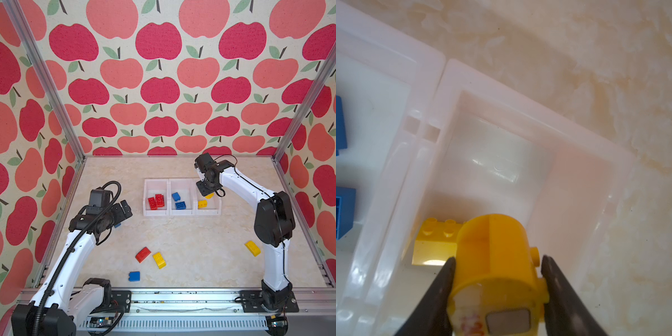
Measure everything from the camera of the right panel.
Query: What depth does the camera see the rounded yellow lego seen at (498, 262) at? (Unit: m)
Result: It's roughly 0.073 metres from the lens.
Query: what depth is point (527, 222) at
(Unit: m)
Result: About 0.193 metres.
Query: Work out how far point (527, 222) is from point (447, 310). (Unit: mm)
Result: Best guess: 128 millimetres.
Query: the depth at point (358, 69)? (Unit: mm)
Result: Around 141 millimetres.
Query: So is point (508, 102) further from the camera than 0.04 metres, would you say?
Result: yes
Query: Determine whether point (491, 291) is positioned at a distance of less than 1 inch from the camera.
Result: no
